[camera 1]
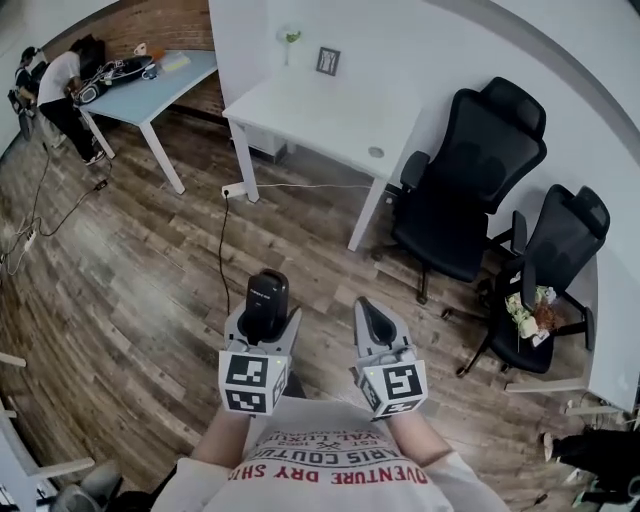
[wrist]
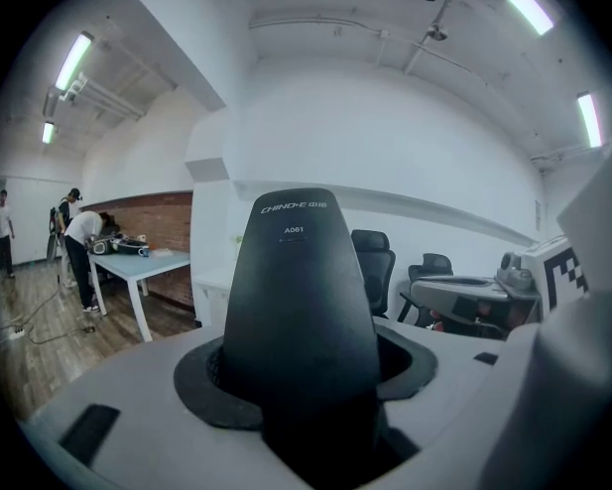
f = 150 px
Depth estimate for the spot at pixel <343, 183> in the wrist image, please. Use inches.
42.8 inches

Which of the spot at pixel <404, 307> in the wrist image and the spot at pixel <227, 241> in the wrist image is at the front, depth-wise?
The spot at pixel <404, 307> in the wrist image

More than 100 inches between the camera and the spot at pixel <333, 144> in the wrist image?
No

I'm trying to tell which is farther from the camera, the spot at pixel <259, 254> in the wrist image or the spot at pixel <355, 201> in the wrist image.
The spot at pixel <355, 201> in the wrist image

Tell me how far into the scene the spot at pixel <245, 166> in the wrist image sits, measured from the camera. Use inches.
43.8 inches

